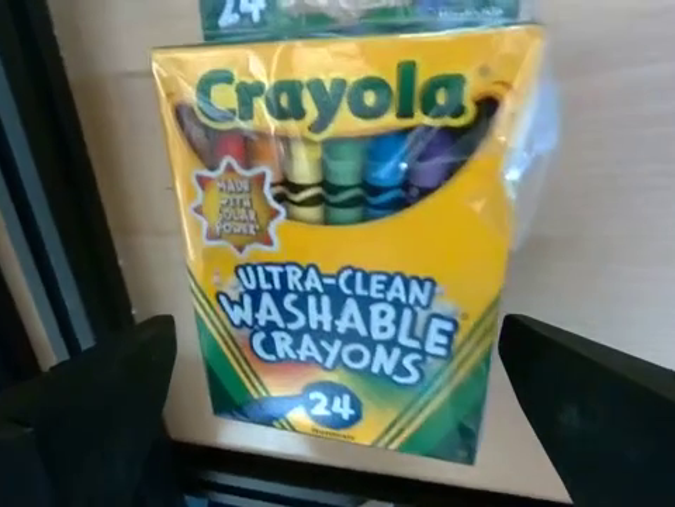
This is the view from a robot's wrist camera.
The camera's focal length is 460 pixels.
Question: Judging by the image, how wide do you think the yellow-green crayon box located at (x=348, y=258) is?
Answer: roughly 2.8 inches

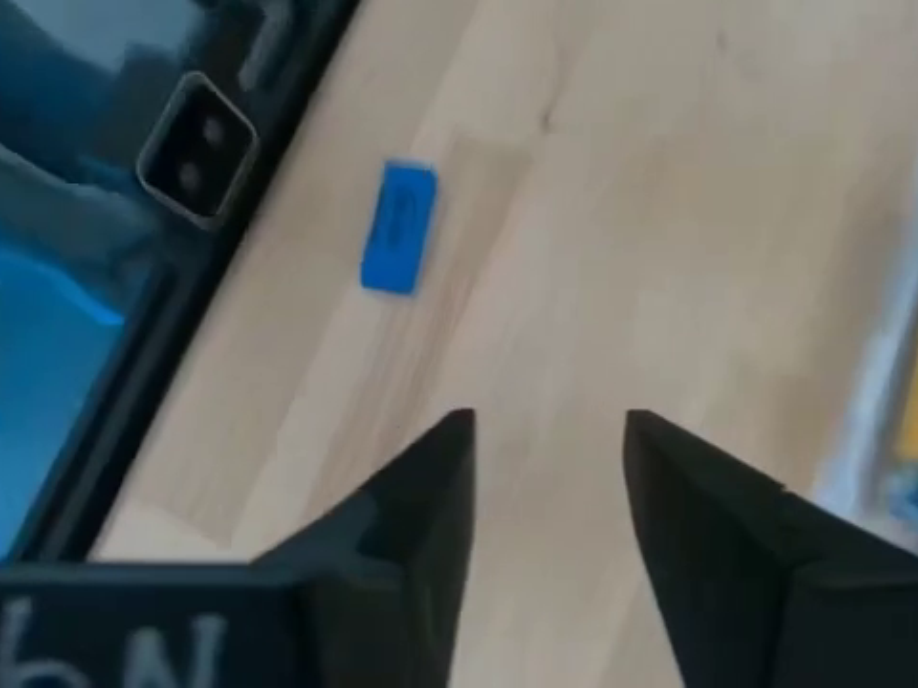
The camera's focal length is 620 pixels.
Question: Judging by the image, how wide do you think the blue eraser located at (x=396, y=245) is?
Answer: roughly 0.9 inches

